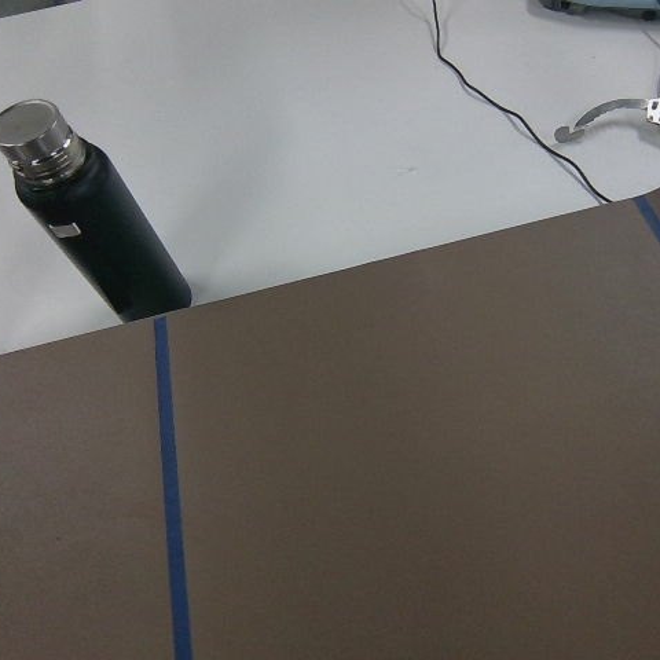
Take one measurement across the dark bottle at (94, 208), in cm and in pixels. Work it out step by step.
Real size ≈ 7.0 cm
Opposite edges: (55, 241), (124, 184)
Size in the image = √((124 − 55)² + (241 − 184)²) = 89 px
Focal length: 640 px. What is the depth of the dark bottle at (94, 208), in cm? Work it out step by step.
Distance from the camera = focal length × real size / size in the image = 640 × 7.0 / 89 = 50.3 cm
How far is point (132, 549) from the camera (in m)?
0.406
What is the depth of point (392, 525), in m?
0.405
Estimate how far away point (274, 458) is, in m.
0.432
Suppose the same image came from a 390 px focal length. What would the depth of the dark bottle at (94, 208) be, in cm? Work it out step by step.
Distance from the camera = focal length × real size / size in the image = 390 × 7.0 / 89 = 30.7 cm
